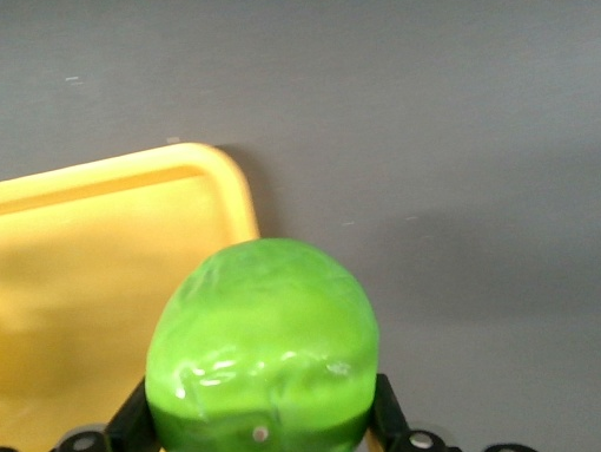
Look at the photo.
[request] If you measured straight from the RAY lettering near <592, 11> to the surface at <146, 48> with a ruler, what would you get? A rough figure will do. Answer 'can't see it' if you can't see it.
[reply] can't see it
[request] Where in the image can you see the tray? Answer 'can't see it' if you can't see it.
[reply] <60, 273>
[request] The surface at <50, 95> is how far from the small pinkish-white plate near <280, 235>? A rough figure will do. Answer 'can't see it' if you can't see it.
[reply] can't see it
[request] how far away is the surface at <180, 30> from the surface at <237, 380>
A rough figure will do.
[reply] 255 millimeters.
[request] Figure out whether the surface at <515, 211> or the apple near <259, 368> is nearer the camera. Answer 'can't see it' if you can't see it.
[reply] The apple near <259, 368>.
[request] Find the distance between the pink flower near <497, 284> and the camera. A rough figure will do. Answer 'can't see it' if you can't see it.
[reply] can't see it
